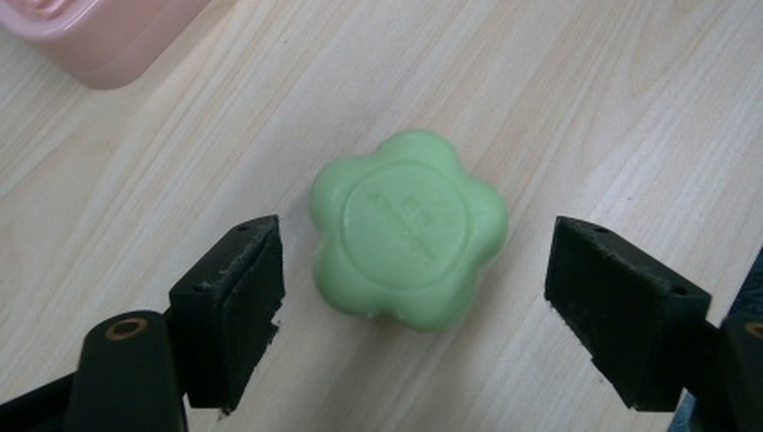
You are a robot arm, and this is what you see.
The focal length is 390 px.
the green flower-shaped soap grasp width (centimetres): 6.0
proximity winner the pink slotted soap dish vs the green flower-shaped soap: green flower-shaped soap
